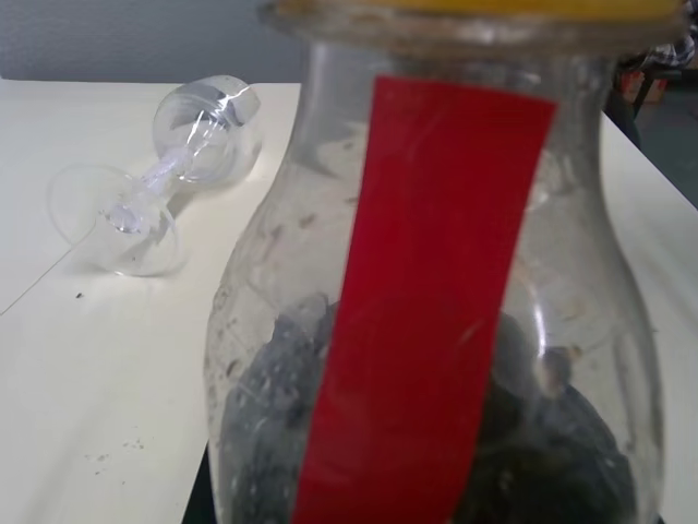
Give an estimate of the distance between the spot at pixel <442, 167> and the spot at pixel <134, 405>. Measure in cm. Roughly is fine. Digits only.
17

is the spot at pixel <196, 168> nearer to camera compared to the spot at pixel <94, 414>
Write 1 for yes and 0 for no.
0

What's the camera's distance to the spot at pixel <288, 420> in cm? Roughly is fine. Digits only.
8

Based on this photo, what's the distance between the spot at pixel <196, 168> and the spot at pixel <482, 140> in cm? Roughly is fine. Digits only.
28

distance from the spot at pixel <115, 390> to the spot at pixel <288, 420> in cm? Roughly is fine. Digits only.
15

